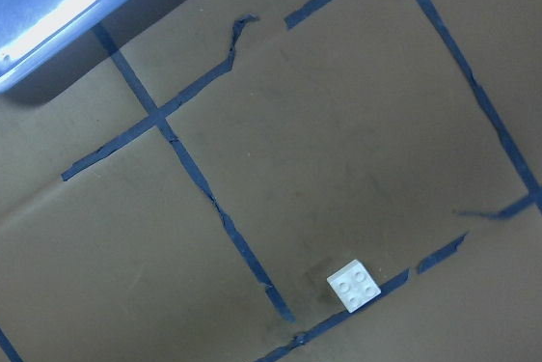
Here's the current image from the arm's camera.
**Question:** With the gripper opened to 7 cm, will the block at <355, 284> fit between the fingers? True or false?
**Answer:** True

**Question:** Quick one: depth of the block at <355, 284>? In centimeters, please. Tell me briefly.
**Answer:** The block at <355, 284> sits 37.8 cm from the camera.

